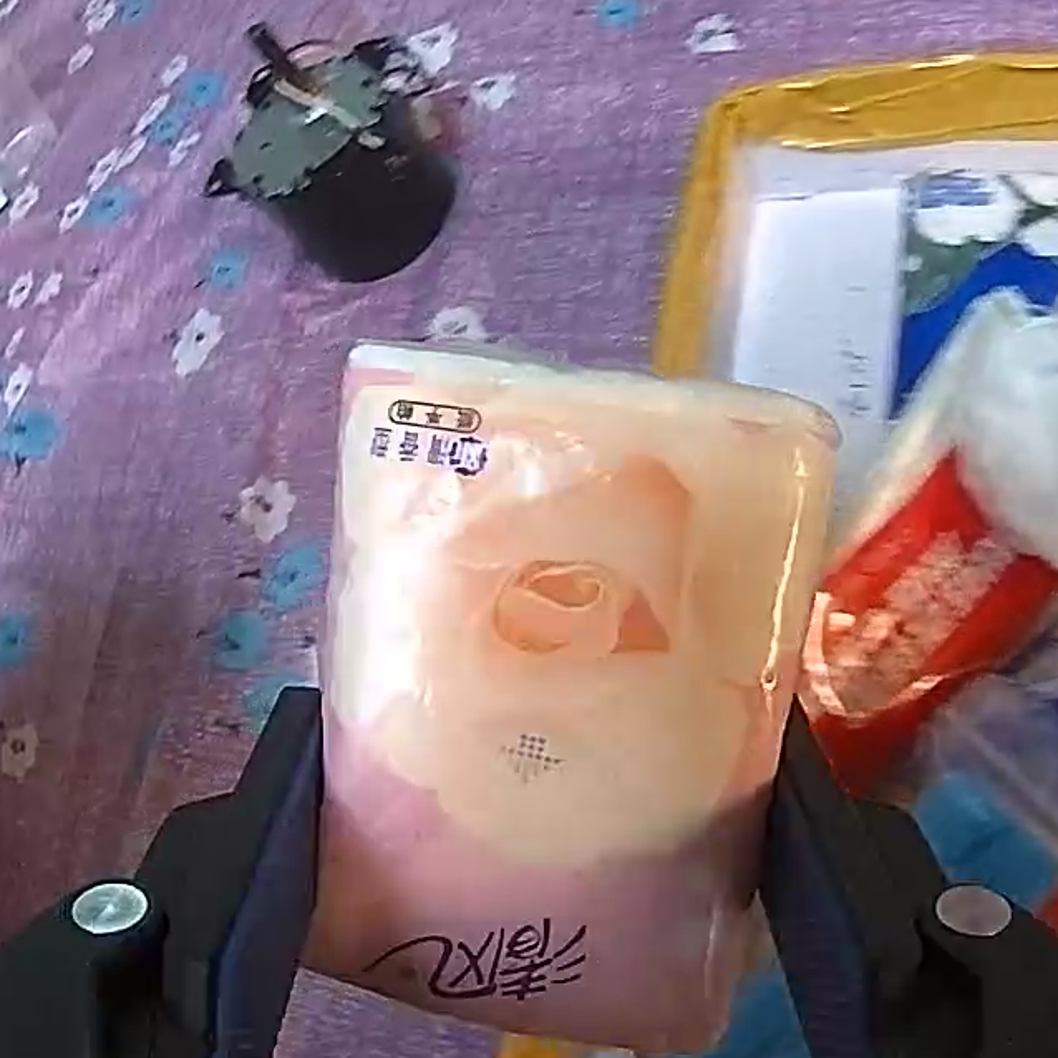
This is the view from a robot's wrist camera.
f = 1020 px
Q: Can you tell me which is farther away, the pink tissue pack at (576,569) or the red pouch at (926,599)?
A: The red pouch
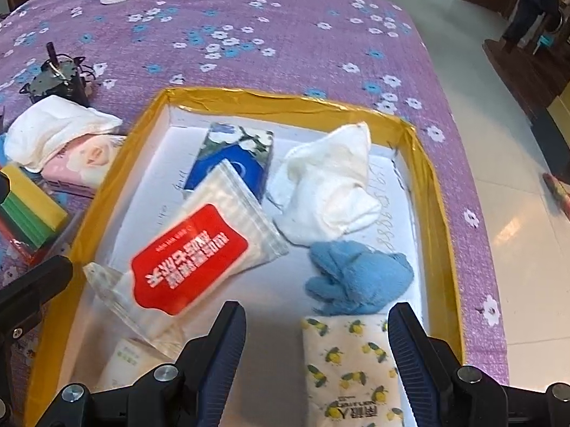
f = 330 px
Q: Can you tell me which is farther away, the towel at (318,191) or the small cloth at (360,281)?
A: The towel
